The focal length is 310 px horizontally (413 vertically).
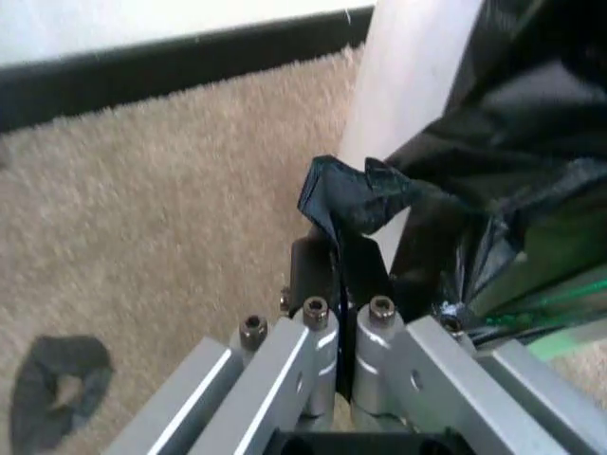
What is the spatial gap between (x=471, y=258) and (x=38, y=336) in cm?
29.9

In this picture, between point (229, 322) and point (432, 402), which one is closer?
point (432, 402)

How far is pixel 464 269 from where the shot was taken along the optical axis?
11.5 cm

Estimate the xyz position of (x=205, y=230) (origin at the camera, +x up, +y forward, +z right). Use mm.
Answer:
(-1, 310, -97)

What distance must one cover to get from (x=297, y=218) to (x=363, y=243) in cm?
22.6

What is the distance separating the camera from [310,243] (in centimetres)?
12.4

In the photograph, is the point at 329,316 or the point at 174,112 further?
the point at 174,112

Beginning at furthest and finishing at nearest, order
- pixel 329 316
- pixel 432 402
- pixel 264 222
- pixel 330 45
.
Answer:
pixel 330 45
pixel 264 222
pixel 329 316
pixel 432 402

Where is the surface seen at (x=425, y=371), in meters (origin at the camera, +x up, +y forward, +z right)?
(-0.025, 0.073, 0.029)

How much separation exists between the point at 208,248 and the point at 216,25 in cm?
20.4

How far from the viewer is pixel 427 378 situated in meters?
0.073

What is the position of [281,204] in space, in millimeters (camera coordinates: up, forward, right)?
(22, 348, -23)

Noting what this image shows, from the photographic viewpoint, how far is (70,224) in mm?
278

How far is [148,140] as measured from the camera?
1.107 ft

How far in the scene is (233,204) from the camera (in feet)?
1.088

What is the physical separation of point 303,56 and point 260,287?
29.0cm

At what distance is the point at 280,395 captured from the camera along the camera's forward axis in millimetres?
69

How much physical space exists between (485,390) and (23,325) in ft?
1.014

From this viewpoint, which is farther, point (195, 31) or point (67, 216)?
point (195, 31)

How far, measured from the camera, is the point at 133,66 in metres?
0.333

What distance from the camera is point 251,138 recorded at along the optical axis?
379 millimetres

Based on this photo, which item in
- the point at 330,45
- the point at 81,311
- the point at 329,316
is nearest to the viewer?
the point at 329,316

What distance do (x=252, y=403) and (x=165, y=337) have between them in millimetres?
224
